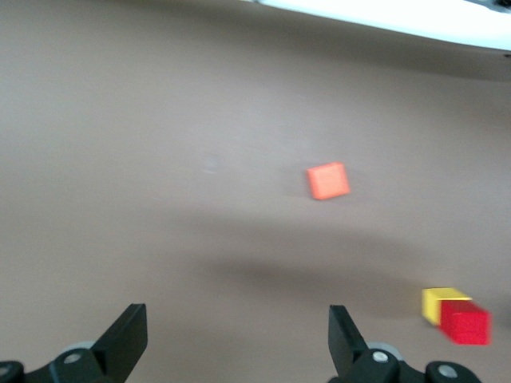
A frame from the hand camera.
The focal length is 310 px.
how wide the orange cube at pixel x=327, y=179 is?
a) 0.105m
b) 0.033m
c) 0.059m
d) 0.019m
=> c
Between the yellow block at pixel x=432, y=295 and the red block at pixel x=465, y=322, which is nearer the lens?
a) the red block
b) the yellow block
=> a
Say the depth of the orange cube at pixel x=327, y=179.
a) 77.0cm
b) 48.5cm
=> b
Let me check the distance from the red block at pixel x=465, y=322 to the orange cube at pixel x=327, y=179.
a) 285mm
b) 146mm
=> a
